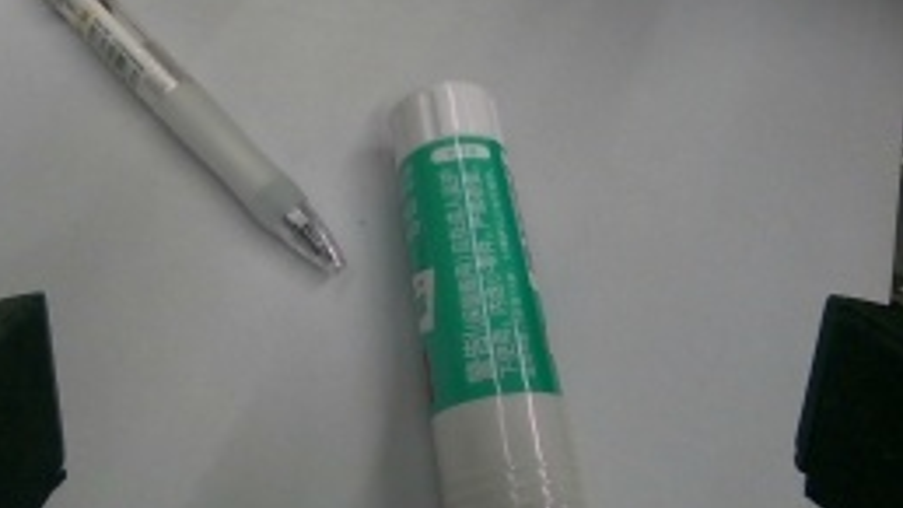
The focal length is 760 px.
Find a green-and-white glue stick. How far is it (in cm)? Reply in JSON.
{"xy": [484, 324], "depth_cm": 14.2}
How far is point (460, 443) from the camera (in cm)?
13.7
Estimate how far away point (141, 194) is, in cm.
16.7
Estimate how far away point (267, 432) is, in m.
0.150
